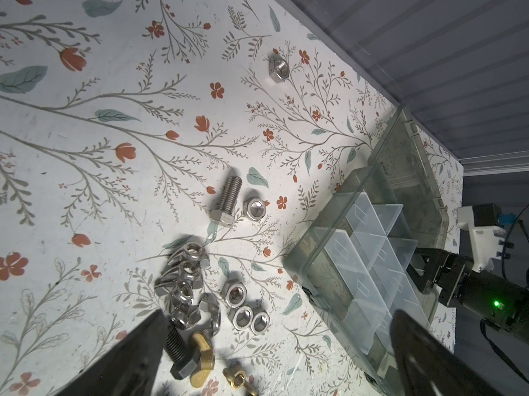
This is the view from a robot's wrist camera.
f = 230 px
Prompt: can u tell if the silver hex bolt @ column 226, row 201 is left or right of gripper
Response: Left.

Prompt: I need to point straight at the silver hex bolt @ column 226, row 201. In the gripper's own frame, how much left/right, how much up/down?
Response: 50 mm left, 22 mm down.

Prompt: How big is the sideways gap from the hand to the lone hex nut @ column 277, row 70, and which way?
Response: 3 mm right.

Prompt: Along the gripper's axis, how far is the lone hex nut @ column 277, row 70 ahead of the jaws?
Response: 253 mm.

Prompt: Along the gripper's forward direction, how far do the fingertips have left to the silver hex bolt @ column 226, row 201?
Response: 144 mm.

